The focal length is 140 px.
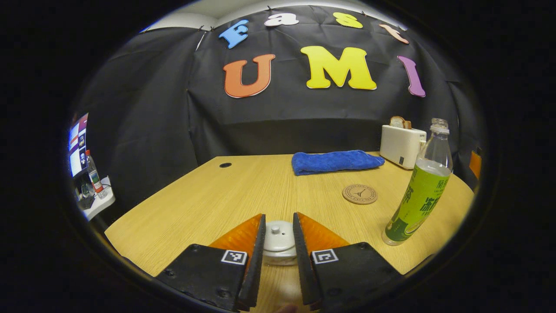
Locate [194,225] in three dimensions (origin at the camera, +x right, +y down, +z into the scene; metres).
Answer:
(-0.161, 0.146, 0.204)

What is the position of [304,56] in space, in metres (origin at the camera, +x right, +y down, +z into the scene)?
(0.129, -0.561, 0.480)

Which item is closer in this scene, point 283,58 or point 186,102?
point 283,58

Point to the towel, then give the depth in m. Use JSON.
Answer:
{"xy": [337, 161], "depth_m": 0.435}

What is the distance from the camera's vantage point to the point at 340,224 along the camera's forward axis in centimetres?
19.4

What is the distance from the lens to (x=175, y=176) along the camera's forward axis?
0.661 meters

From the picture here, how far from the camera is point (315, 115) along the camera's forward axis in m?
0.558

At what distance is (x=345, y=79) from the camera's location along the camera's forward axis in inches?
18.42

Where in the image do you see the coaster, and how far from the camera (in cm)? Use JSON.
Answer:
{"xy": [359, 194], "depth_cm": 26.6}

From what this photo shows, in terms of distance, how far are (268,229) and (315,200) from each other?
0.595ft

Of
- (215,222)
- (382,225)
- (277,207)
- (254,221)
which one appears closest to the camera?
(254,221)

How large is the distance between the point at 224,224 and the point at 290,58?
0.768 meters

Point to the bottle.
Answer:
(418, 191)

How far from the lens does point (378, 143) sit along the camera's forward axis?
1.709 ft

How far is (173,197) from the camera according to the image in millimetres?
300

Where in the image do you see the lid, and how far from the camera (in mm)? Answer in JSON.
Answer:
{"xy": [278, 231], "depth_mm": 118}

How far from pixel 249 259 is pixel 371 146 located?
67.0 cm

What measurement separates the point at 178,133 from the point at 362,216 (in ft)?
3.054

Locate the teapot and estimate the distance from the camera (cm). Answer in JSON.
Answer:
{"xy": [278, 250], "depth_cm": 9.7}

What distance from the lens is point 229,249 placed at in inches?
2.85

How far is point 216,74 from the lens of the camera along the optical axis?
1.996 ft

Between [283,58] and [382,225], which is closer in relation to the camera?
[382,225]
